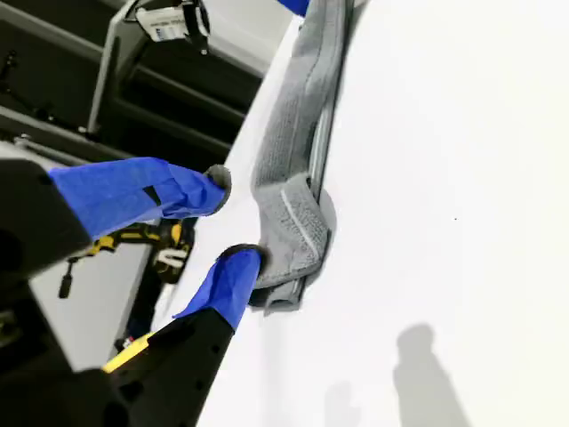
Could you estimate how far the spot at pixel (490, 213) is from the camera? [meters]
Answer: About 0.156 meters from the camera.
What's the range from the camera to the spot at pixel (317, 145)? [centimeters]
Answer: That's 31.7 centimeters.
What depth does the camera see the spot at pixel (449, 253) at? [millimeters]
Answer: The camera is 167 millimeters from the spot at pixel (449, 253).
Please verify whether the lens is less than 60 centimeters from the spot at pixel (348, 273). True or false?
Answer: True.
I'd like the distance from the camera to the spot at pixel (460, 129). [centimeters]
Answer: Around 18.9 centimeters.
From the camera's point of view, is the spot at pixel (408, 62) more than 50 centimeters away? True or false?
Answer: False.
